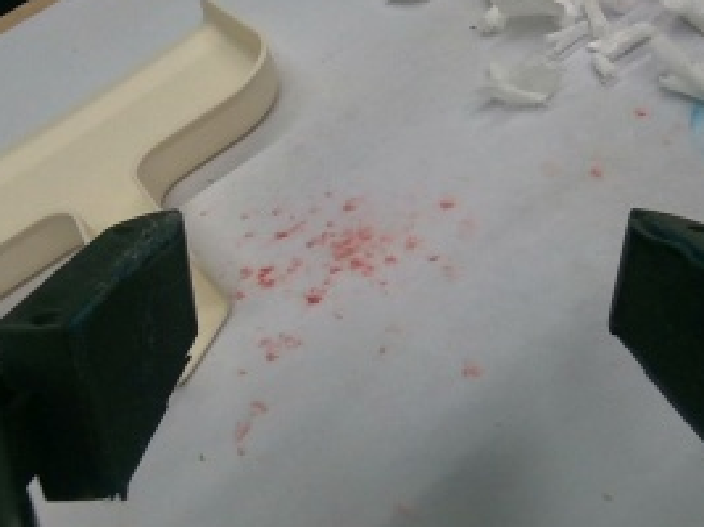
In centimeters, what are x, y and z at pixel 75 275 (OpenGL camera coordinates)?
(-3.9, -0.2, -8.2)

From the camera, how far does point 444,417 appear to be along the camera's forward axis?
138 millimetres

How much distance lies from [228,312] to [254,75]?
0.10 metres

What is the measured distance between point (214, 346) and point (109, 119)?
148 mm

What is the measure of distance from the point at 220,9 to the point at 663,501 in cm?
25.7

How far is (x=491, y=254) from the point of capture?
163mm

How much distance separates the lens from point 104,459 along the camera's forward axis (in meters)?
0.07

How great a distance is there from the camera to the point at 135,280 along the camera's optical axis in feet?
0.27

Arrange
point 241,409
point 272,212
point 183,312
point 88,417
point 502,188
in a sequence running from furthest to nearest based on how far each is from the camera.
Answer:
point 272,212, point 502,188, point 241,409, point 183,312, point 88,417

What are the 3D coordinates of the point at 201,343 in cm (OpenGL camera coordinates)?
(-4.4, -2.4, -17.0)

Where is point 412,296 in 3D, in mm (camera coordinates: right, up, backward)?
(17, -9, -162)

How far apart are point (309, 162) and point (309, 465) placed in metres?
0.11

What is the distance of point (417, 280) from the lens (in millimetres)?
165

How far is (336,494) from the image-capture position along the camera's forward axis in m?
0.13

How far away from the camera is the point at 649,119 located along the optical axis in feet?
0.58

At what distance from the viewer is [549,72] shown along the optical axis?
200 mm

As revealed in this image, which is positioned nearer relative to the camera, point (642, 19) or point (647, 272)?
point (647, 272)

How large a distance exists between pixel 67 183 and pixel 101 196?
0.98 inches

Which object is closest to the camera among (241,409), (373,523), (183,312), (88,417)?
(88,417)

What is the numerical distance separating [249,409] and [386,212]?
0.07 metres

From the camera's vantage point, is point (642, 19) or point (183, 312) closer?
point (183, 312)

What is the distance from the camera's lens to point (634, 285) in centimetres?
9.2

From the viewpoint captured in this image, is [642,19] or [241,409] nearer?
[241,409]
